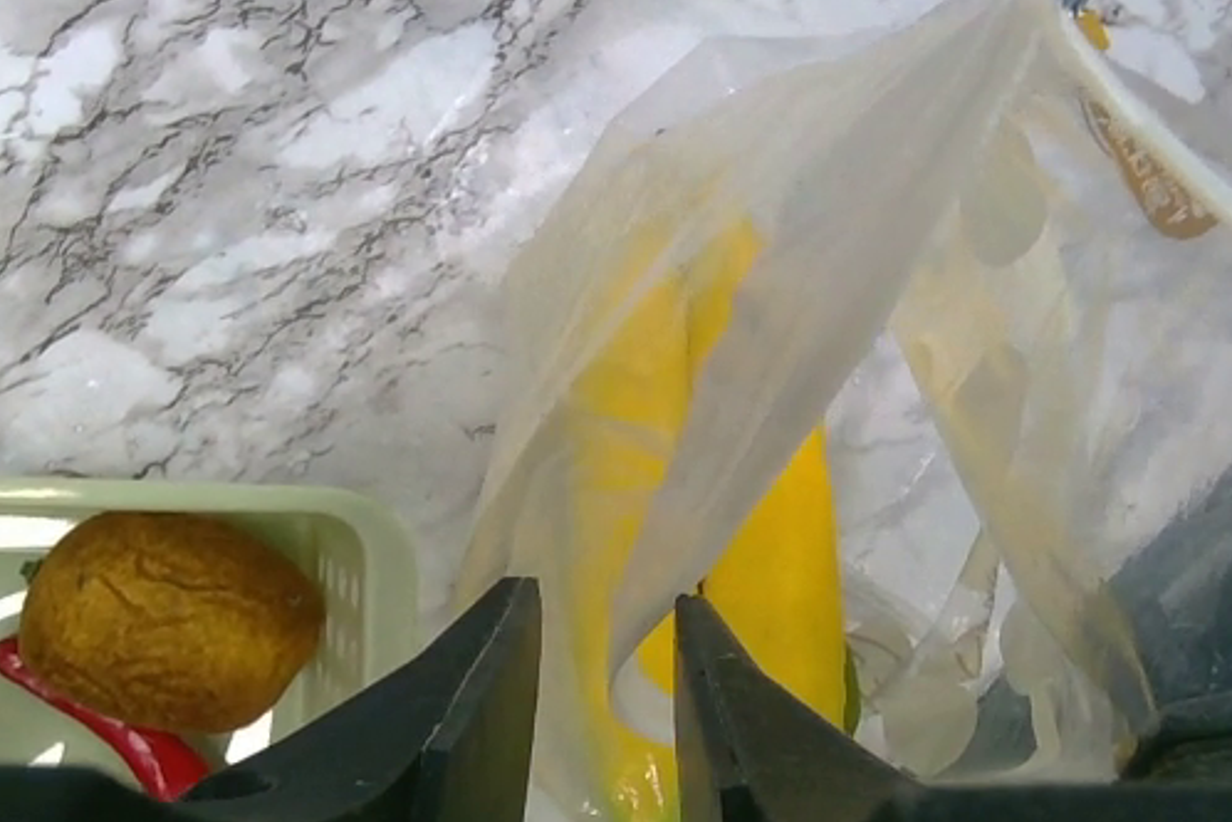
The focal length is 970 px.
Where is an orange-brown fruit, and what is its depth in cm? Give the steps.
Position in the image: (164, 620)
Edges: (32, 578), (306, 662)
Size in the image = sqrt((306 - 32)^2 + (662 - 578)^2) = 287 px
Physical size ≈ 6.5 cm
Distance = focal length * physical size / size in the image = 970 * 6.5 / 287 = 22.0 cm
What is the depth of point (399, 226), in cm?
28.7
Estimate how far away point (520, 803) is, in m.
0.130
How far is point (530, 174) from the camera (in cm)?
30.2
